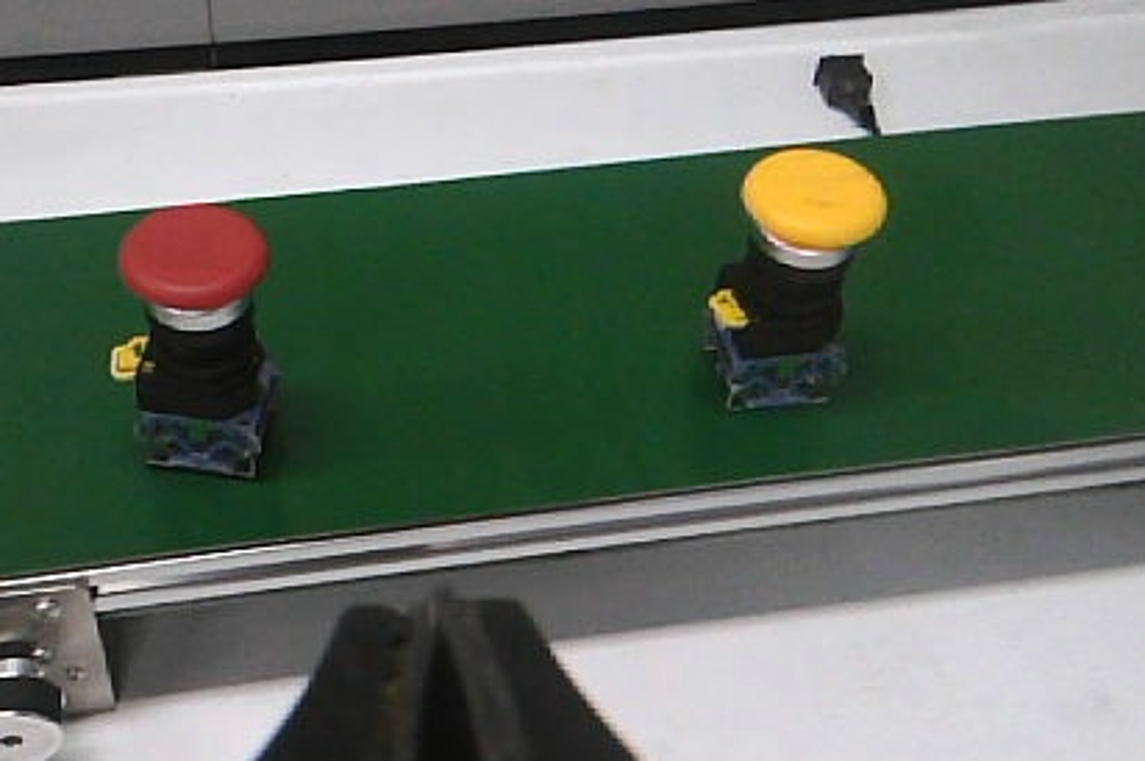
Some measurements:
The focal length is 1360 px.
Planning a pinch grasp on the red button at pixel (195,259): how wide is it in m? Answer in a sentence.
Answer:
The span of the red button at pixel (195,259) from edge to edge is 0.037 meters.
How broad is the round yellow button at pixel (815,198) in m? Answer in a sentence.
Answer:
The real width of the round yellow button at pixel (815,198) is roughly 0.037 meters.
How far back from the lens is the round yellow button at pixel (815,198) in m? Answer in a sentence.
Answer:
The distance from the camera to the round yellow button at pixel (815,198) comes out to 0.364 meters.
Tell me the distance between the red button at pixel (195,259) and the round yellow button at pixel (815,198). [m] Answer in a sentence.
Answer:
The real-world distance between the red button at pixel (195,259) and the round yellow button at pixel (815,198) is approximately 0.164 meters.
